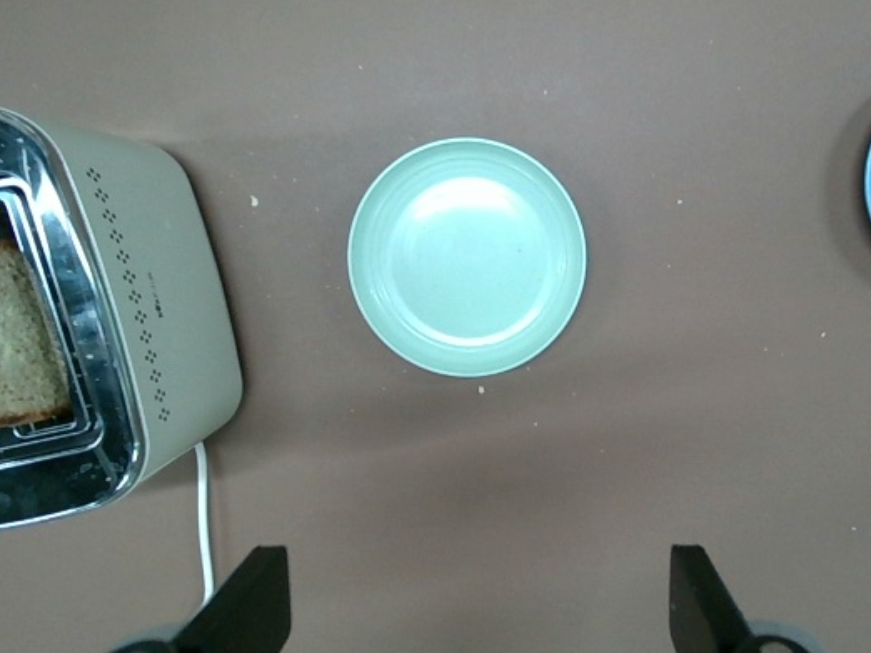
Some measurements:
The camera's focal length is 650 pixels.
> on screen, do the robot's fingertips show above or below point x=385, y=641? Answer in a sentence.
In the image, the robot's fingertips are above point x=385, y=641.
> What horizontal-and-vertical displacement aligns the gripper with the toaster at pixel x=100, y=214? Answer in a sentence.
You point straight at the toaster after moving 9.9 inches to the left and 4.1 inches up.
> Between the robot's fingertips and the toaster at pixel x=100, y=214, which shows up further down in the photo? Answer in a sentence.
In the photo, the robot's fingertips appear further down.
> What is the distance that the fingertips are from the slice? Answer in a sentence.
The Euclidean distance from the gripper fingertips to the slice is 13.9 inches.
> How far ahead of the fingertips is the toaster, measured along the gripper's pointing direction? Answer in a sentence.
Measured along the approach axis, the fingertips are short of the toaster by 9.6 inches.
